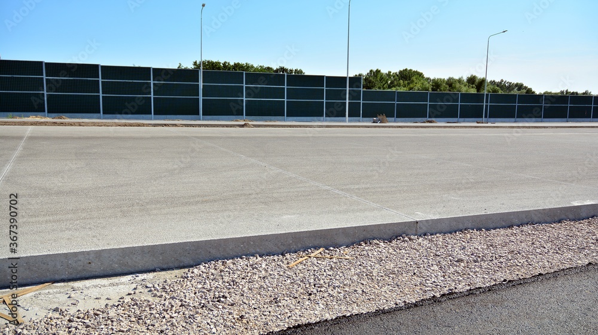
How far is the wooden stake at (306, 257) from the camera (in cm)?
535.5
